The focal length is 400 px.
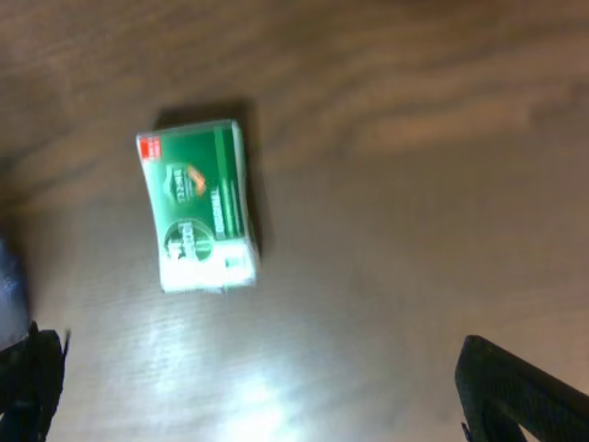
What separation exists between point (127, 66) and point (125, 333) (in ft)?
0.550

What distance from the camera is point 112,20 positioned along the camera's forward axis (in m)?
0.217

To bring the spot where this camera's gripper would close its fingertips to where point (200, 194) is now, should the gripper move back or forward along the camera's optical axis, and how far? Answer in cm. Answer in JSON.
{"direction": "forward", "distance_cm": 11.0}

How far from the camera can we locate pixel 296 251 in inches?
9.58

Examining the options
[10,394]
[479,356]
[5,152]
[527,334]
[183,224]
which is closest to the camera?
[10,394]

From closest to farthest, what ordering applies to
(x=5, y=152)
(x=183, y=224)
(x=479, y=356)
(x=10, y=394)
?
(x=10, y=394), (x=479, y=356), (x=183, y=224), (x=5, y=152)

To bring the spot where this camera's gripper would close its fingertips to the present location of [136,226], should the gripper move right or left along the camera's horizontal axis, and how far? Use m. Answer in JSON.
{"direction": "left", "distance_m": 0.090}

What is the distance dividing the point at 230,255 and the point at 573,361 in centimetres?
22.0

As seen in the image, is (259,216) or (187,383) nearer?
(259,216)

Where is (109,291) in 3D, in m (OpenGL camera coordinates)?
(-0.120, -0.046, -0.249)

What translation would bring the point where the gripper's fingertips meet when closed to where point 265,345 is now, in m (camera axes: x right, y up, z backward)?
(-0.010, -0.046, -0.161)

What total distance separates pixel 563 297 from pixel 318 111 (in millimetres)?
182

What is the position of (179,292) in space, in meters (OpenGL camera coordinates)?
(-0.073, -0.046, -0.249)

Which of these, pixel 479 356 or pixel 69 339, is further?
pixel 69 339

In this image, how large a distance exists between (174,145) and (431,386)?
0.706 feet

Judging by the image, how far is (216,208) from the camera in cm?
20.6

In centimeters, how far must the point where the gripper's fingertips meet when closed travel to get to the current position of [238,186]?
12.8

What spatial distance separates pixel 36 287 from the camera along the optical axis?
24.8cm

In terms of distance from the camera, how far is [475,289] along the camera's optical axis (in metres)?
0.248

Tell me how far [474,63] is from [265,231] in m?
0.148

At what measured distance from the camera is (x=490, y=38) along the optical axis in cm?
22.1

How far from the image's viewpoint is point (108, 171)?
23.3 centimetres

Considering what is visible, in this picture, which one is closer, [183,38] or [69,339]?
[183,38]

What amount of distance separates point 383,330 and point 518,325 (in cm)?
8.0

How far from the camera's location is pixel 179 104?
22.6 centimetres

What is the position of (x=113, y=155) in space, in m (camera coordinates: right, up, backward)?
(-0.110, 0.040, -0.232)

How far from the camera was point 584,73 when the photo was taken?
22.4 cm
